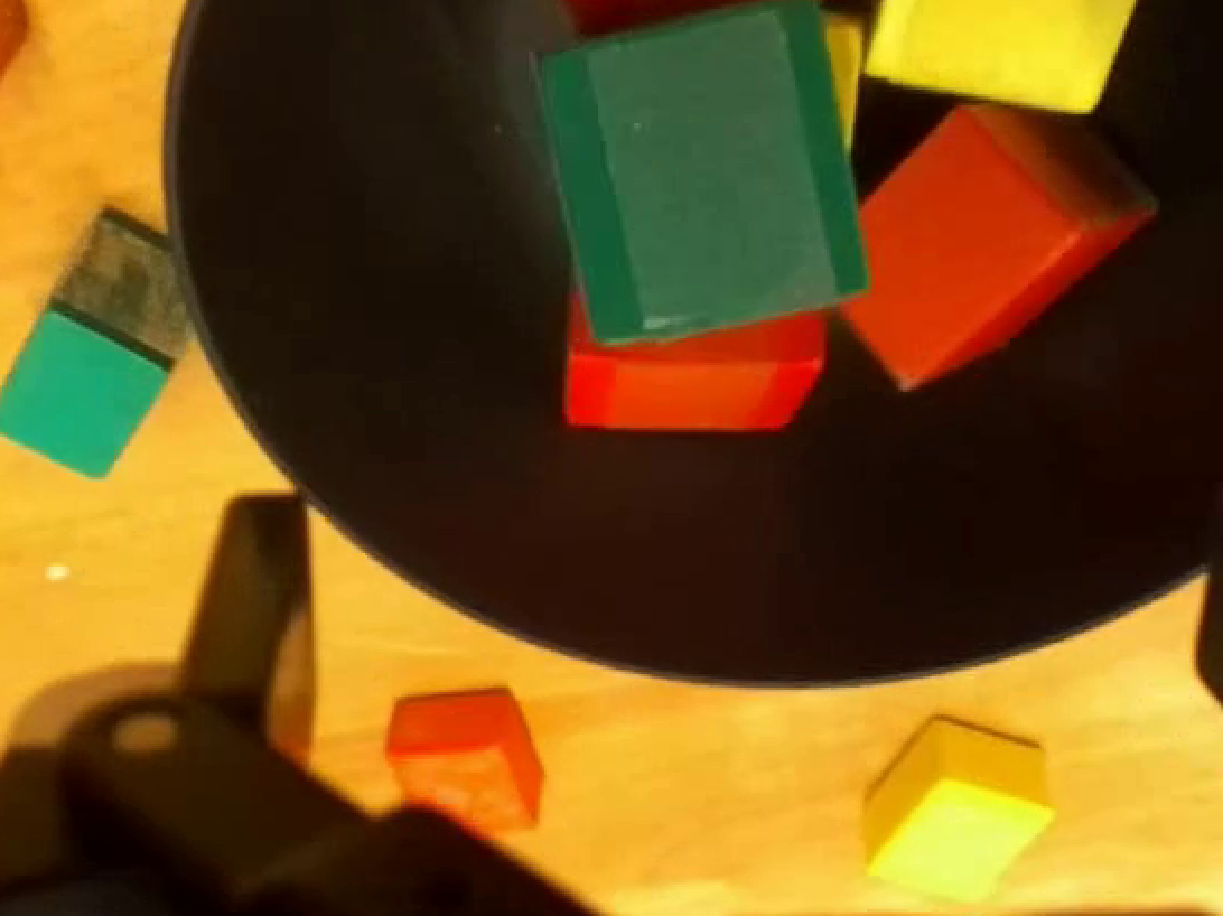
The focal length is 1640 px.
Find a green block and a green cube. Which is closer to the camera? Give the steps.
Green block: at (693, 106), depth ≈ 20.2 cm
Green cube: at (106, 346), depth ≈ 28.1 cm
Depths: 20.2 < 28.1
Answer: green block
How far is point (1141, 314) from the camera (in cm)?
26.1
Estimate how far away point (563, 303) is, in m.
0.291
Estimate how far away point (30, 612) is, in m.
0.376
